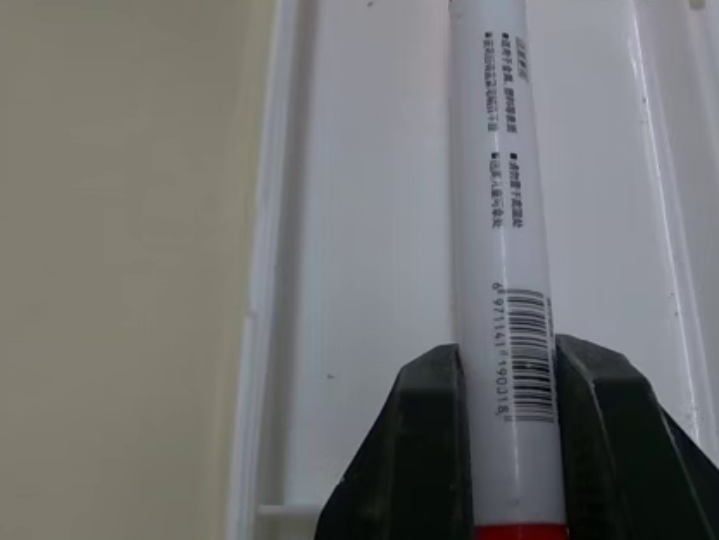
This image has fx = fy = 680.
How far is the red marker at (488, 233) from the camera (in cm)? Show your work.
True span ≈ 1.3 cm
Edges: (456, 236), (543, 230)
Apparent span = √((543 − 456)² + (236 − 230)²) = 87 px
Distance from the camera = focal length × true span / apparent span = 680 × 1.3 / 87 = 10.2 cm
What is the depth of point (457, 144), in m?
0.112
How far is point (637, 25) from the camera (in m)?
0.160
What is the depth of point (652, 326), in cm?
13.0
